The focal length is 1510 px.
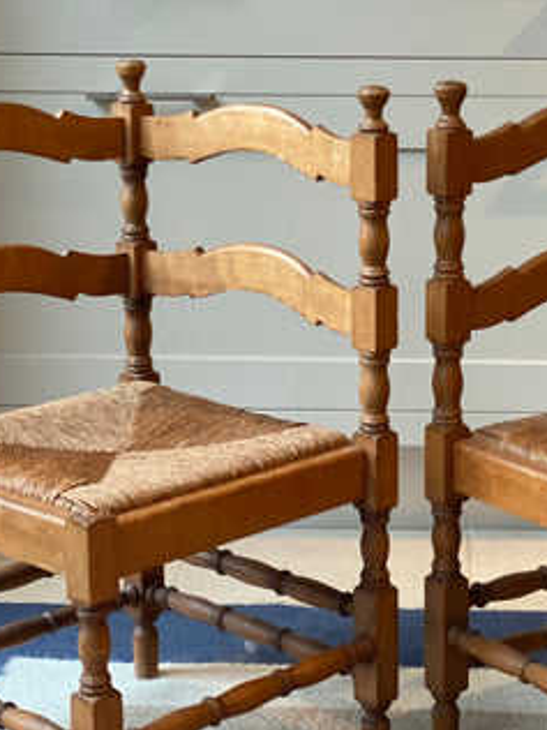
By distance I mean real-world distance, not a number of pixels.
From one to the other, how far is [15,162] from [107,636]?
3.59 feet

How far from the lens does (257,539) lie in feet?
7.97

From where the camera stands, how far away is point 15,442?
151 cm

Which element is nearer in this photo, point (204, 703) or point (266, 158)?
point (204, 703)

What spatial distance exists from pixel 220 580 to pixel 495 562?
0.41 meters

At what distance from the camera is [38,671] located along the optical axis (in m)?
1.89

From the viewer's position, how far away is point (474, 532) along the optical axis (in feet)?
7.94

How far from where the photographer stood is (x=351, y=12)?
2213 millimetres

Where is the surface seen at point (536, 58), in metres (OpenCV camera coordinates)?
(0.39, -0.45, 2.21)

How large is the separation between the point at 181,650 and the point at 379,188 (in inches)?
29.8

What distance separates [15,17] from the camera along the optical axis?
88.0 inches

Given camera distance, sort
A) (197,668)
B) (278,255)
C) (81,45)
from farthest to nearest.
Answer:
(81,45)
(197,668)
(278,255)

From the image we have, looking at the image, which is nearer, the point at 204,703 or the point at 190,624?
the point at 204,703

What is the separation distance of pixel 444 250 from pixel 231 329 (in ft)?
2.83

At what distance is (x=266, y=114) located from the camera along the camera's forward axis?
1555 mm

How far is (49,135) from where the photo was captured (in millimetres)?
1640

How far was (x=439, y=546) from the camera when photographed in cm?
162

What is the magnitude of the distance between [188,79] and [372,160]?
0.87 metres

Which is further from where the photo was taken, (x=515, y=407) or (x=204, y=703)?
(x=515, y=407)

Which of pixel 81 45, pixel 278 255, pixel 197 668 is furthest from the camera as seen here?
pixel 81 45

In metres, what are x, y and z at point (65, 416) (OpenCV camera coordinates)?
(-0.22, 0.05, 1.60)

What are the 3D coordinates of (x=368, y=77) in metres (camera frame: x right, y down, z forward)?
(0.14, -0.43, 2.23)

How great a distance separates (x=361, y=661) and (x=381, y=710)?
0.06 m
